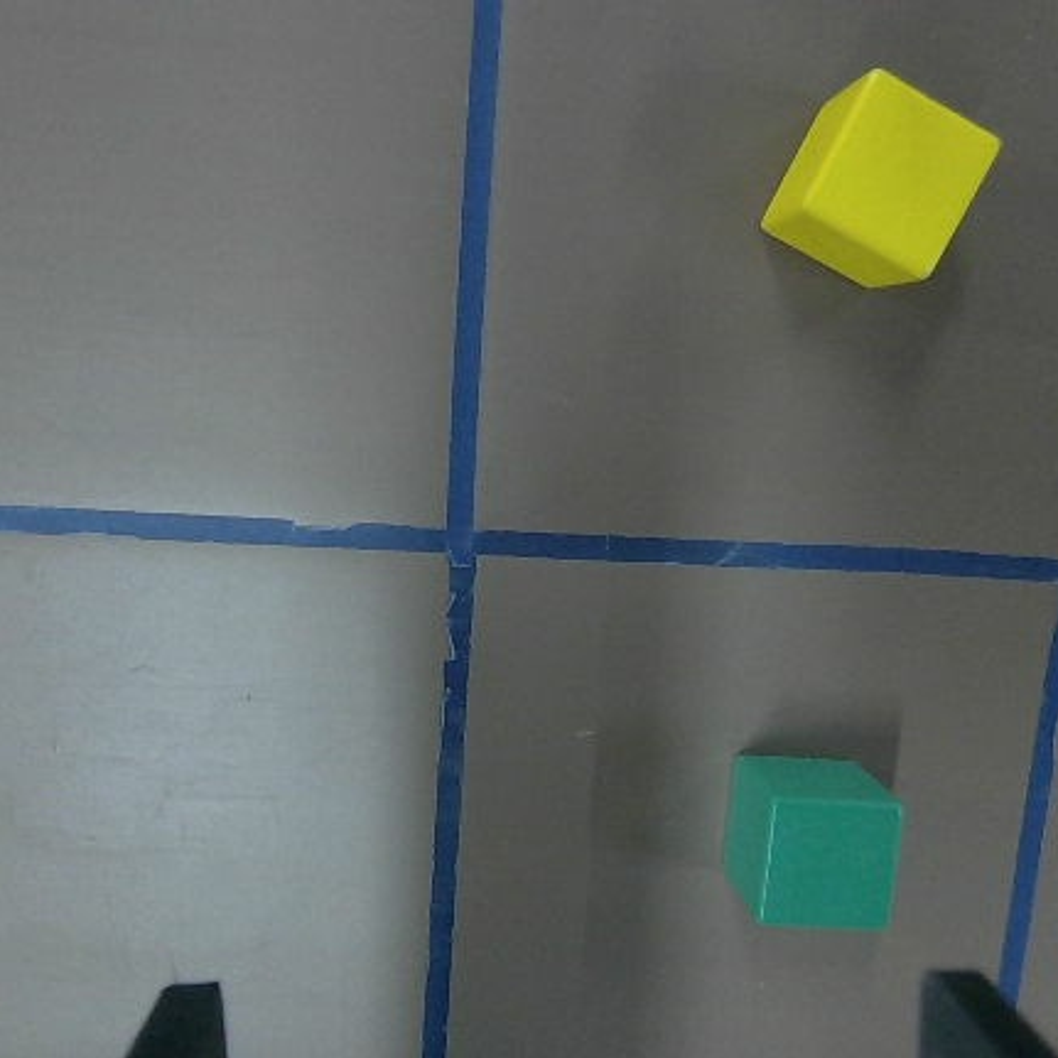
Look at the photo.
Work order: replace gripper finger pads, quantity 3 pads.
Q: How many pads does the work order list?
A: 3 pads
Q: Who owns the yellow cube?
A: The photo can't show who owns it.
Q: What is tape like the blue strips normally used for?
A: It is normally used for masking or marking out areas on a surface.
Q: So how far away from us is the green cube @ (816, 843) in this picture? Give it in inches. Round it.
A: About 16 inches.
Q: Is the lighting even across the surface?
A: No, it's brighter at the lower left.
